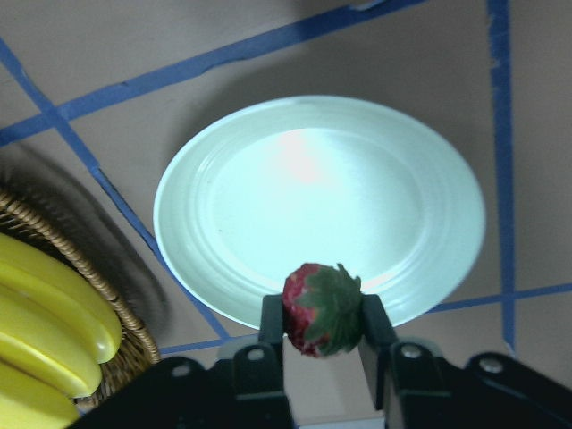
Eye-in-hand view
Prompt: Is the surface at (218, 95) more than 41 cm from where the picture was taken? (Y/N)
Response: N

Prompt: Which is the more faraway one, the surface at (553, 48) or the surface at (130, 160)?
Response: the surface at (130, 160)

Prompt: Determine the distance from the surface at (553, 48) to the surface at (205, 37). Measure in centimetres. Round it.
Response: 17 cm

Prompt: I need the actual distance from the surface at (82, 54) to the surface at (340, 107), not the on-screen one. Measure in centimetres. Round it.
Response: 13 cm

